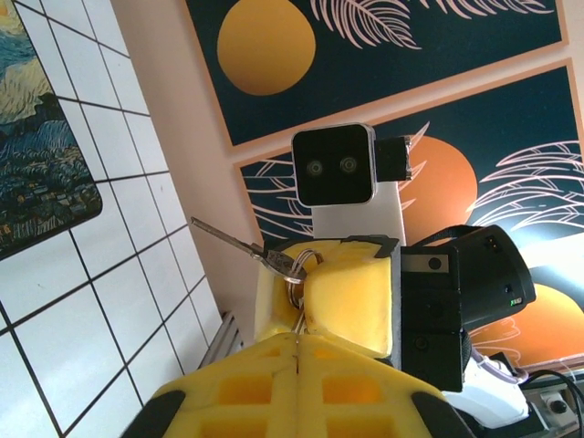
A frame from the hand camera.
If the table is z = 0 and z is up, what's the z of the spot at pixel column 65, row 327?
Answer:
0.0 cm
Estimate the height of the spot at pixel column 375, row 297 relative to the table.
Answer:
26.5 cm
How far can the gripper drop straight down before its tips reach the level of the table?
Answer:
24.0 cm
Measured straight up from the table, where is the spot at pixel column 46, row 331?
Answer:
0.0 cm
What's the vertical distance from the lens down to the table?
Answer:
25.9 cm
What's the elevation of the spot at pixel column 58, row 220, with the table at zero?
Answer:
8.6 cm
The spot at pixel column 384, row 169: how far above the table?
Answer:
29.0 cm
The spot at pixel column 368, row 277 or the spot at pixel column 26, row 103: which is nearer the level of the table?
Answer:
the spot at pixel column 26, row 103
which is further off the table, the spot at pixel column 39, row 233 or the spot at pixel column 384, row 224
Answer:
the spot at pixel column 384, row 224
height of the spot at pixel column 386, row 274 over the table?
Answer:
27.1 cm
